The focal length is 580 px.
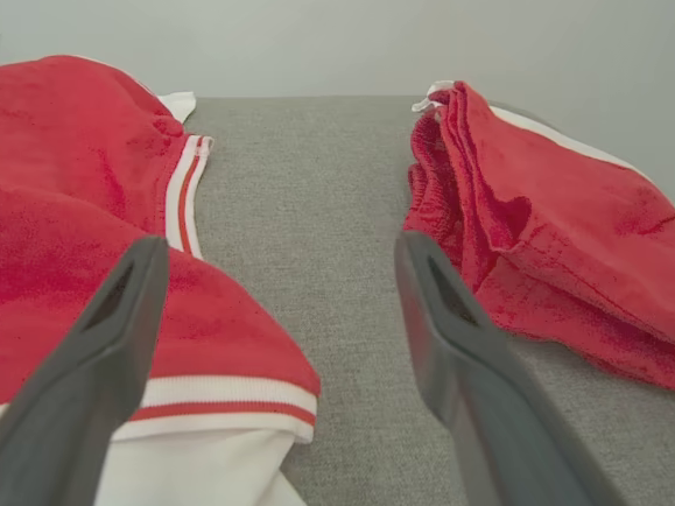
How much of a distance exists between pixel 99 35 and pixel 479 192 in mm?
461

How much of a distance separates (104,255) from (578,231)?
179 mm

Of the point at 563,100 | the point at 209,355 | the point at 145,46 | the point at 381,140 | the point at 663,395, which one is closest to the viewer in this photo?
the point at 209,355

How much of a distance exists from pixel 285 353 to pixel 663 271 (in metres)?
0.162

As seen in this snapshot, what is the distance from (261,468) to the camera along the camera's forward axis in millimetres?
168

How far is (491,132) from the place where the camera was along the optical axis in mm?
276

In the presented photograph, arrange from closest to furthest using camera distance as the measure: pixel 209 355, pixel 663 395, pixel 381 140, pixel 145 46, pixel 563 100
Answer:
pixel 209 355, pixel 663 395, pixel 381 140, pixel 145 46, pixel 563 100

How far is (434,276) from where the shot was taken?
10.3 cm

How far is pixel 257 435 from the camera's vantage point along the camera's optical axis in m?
0.171

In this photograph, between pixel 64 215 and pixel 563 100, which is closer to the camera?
pixel 64 215

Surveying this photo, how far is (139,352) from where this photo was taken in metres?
0.088

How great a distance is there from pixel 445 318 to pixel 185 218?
0.205 metres

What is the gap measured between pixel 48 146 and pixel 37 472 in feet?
0.821

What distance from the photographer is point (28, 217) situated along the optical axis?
20.0cm

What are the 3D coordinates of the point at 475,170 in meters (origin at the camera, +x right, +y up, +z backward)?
(0.058, 0.035, -0.244)

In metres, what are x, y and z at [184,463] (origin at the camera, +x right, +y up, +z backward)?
(-0.043, -0.060, -0.161)

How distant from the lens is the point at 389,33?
0.584 metres

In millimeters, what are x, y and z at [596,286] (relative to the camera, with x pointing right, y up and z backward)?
(93, -12, -211)

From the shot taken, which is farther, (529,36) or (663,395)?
(529,36)

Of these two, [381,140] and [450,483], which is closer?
[450,483]

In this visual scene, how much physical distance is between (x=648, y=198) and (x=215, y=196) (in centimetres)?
22.4

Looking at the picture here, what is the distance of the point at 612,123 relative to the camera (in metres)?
0.679

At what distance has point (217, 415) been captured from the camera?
168mm
